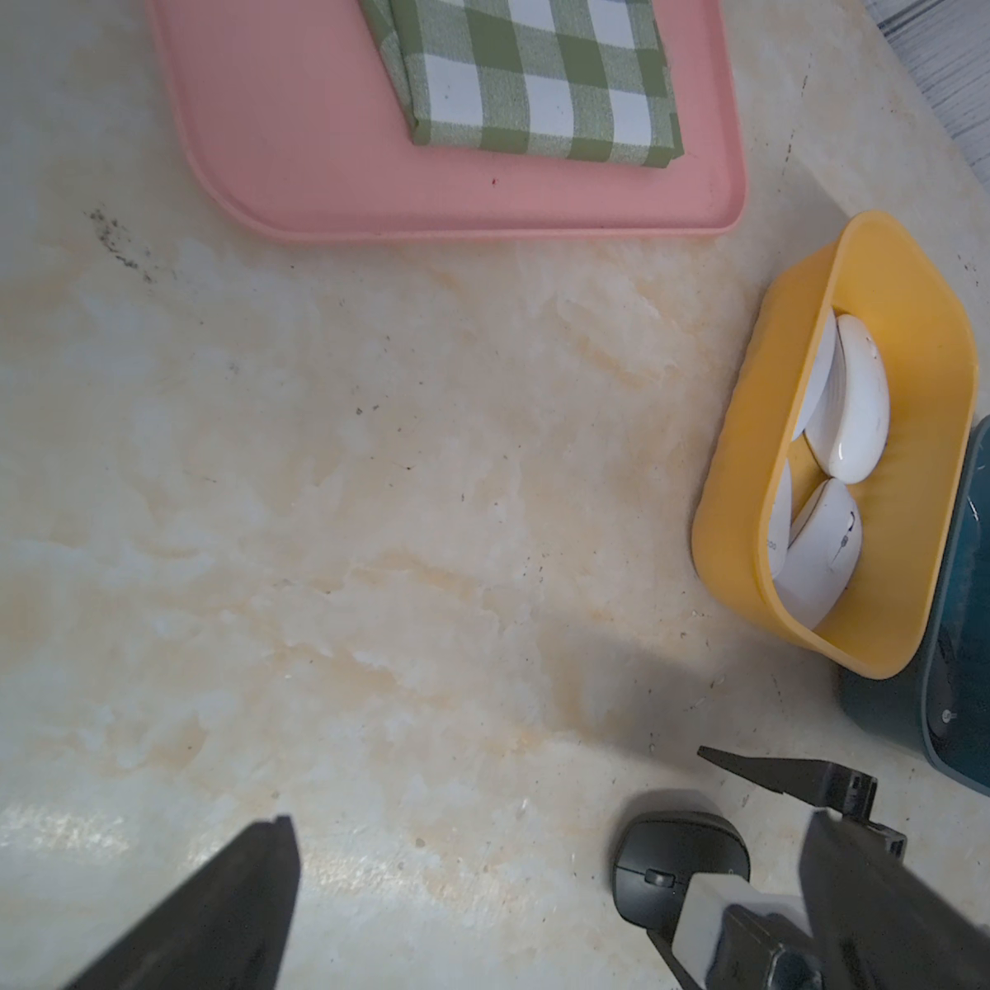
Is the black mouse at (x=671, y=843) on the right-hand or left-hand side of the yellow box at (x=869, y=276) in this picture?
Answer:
left
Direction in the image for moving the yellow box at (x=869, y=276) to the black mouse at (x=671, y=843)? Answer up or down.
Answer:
down
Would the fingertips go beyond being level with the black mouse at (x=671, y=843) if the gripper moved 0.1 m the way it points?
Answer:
no
